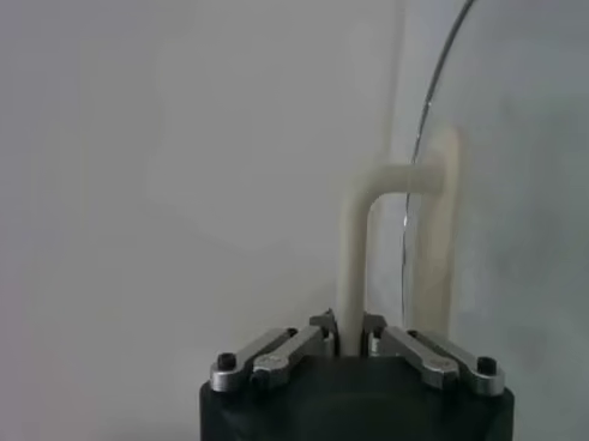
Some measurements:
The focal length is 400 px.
Q1. what is distance of point 354,132 to the camera
Use cm. Just the number.
A1. 51.1

Q2. I want to know how far point 433,37 is from point 172,56. Use cm. Just the number.
A2. 30.6

Q3. Please determine whether point 284,212 is closer to the camera than point 433,37.
A3. nope

Q4. From this vantage point, how far off is point 150,422, in cm? Just the number.
A4. 64.8

Q5. depth from camera for point 104,71
Use cm. Just the number.
A5. 50.0

Q6. Find the distance between point 358,106 and the camera. Use cm. Just the number.
A6. 49.9

Q7. What's the camera depth reading for point 172,56, in cm? Just the number.
A7. 49.1

Q8. Compute the norm of the vector from point 284,212 to point 358,106. Use cm. Just the number.
A8. 17.3

